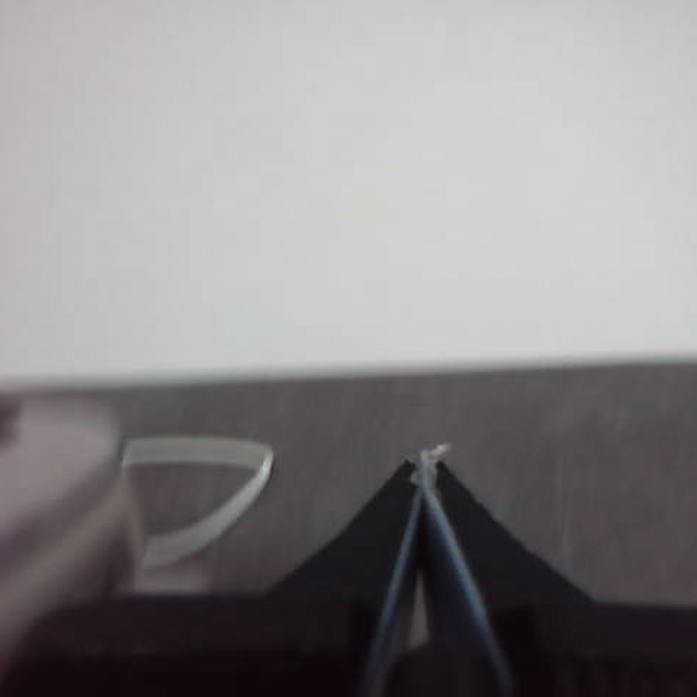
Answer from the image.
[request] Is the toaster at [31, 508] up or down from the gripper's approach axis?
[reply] down
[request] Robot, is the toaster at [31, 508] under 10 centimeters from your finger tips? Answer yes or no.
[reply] no
